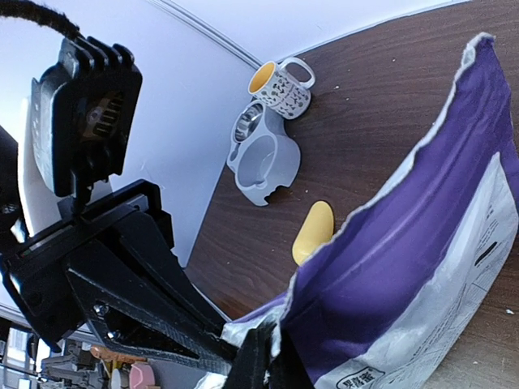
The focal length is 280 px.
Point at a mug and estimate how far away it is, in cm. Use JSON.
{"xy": [272, 85], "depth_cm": 53.2}
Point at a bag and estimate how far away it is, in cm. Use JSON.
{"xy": [375, 309], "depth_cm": 8.9}
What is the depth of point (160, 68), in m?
0.720
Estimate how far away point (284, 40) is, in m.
0.737
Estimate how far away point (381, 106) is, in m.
0.431
